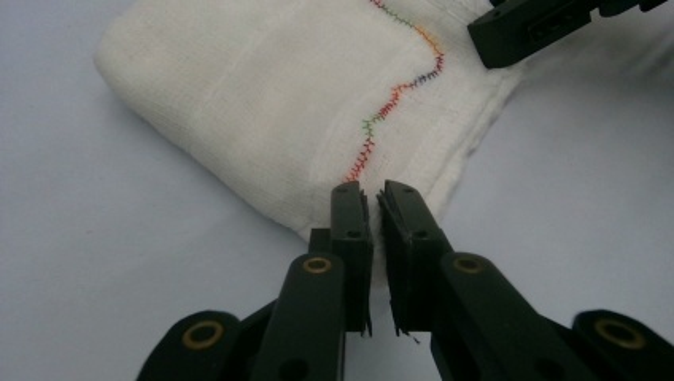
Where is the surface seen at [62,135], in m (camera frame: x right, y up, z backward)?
(-0.100, 0.020, -0.124)

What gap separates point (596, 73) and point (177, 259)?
213 mm

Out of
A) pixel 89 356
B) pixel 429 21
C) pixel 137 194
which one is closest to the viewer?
pixel 89 356

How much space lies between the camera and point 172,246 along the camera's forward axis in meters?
0.114

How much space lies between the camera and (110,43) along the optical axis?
0.340 feet

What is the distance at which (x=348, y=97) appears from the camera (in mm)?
110

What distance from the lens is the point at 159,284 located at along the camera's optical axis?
109mm

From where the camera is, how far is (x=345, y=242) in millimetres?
73

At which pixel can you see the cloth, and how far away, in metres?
[278, 103], 0.104 metres

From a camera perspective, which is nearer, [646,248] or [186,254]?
[186,254]

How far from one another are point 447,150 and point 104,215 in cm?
11.8

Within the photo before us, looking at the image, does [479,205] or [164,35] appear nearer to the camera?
[164,35]

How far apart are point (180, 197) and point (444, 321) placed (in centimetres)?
9.6

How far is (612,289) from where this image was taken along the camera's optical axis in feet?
0.423

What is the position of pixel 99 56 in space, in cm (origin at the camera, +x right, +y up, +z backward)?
(-7.2, 4.1, -10.4)

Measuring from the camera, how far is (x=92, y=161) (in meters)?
0.122

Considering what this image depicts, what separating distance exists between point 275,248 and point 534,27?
0.137 meters

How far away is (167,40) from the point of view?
106 mm
